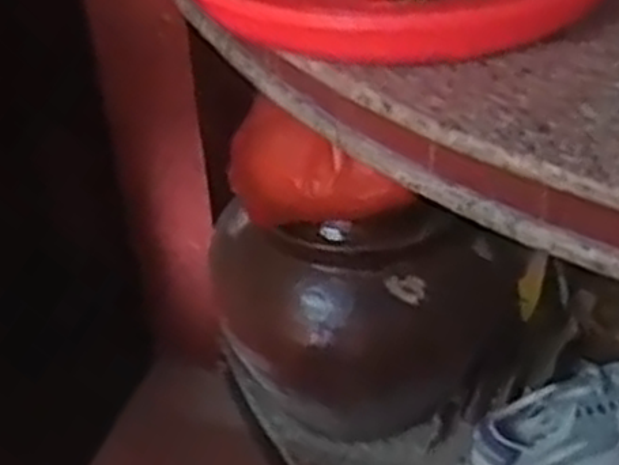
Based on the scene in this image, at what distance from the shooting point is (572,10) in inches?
25.62

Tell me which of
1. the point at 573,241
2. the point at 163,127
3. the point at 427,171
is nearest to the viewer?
the point at 573,241

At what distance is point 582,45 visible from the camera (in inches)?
26.53

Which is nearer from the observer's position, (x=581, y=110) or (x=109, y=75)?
(x=581, y=110)

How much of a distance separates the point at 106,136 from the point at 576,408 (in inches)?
22.55

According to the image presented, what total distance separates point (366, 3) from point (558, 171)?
0.193 meters

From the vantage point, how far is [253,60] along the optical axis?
30.87 inches

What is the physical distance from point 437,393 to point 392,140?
18.23 inches

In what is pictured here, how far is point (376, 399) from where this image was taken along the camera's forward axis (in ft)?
3.281

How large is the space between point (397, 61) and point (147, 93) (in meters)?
0.440

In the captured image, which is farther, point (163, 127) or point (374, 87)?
point (163, 127)

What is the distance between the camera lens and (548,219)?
599 mm

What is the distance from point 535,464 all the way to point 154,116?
1.723 feet

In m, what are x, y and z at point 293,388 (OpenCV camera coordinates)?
(-0.017, 0.152, 0.981)

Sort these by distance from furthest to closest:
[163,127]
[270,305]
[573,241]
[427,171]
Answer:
1. [163,127]
2. [270,305]
3. [427,171]
4. [573,241]

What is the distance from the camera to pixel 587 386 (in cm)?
105.6

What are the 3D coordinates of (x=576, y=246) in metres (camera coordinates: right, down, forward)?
(0.156, 0.008, 0.589)

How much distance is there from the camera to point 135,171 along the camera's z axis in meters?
1.099

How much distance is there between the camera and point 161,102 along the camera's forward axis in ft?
3.425

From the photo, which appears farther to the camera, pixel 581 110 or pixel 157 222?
pixel 157 222

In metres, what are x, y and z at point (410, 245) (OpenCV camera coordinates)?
(0.089, 0.011, 0.891)

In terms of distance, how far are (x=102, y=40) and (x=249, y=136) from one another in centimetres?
19.8

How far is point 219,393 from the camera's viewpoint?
1235 mm
